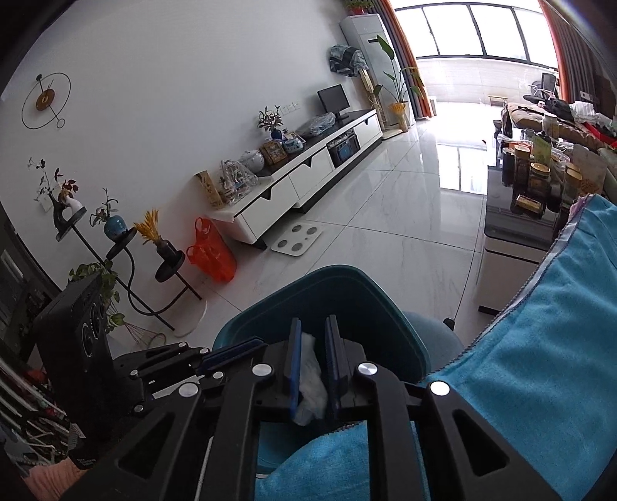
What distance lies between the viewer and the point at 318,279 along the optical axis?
0.319m

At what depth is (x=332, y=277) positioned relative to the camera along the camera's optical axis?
30.7 centimetres

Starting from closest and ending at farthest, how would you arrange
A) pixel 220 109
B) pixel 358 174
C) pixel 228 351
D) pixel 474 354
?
pixel 474 354
pixel 228 351
pixel 220 109
pixel 358 174

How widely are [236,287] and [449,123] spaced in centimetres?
313.6

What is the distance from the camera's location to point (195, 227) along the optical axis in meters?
1.377

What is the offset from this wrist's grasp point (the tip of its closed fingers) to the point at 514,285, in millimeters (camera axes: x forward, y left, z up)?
(432, -666, -24)

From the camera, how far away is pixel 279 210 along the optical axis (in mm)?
1583

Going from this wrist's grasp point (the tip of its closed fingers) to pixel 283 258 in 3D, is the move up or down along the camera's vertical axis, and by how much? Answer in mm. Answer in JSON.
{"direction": "up", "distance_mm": 89}

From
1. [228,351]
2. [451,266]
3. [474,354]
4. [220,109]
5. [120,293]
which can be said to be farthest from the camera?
[220,109]

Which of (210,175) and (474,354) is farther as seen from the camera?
(210,175)

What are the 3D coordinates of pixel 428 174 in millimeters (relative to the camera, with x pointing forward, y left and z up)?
(1610, -928, 732)

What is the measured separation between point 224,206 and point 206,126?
0.624 metres

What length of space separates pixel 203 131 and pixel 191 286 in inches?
42.49

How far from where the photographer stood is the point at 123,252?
3.669 feet

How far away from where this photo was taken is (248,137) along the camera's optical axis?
159.9cm

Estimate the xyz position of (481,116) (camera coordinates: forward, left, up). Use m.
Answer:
(2.168, -2.390, 2.113)

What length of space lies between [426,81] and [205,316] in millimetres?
4490

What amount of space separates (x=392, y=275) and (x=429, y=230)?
39.1cm

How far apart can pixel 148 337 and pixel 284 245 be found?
1173 mm

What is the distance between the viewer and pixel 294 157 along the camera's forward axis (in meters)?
1.583

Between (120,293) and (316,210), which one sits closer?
(120,293)

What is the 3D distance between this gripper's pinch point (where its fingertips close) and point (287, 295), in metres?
0.204

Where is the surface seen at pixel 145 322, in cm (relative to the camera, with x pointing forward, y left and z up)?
(131.2, 114.2, -38.0)

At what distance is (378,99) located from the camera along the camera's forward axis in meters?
2.274

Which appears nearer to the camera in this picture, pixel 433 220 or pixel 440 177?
pixel 433 220

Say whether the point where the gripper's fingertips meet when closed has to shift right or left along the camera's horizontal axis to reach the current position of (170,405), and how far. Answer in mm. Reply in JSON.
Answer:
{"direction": "left", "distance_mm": 48}

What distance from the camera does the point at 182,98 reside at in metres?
1.138
